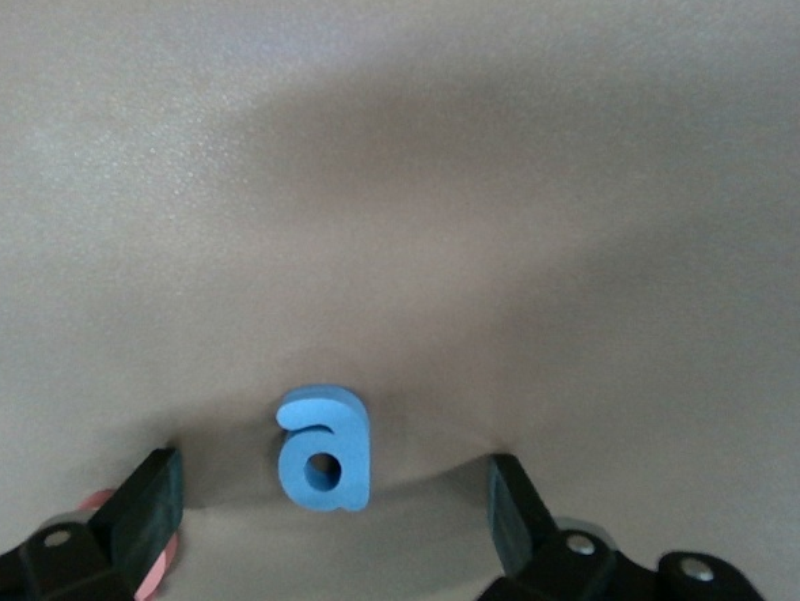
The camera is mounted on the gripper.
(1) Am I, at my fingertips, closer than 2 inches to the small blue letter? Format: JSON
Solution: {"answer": true}
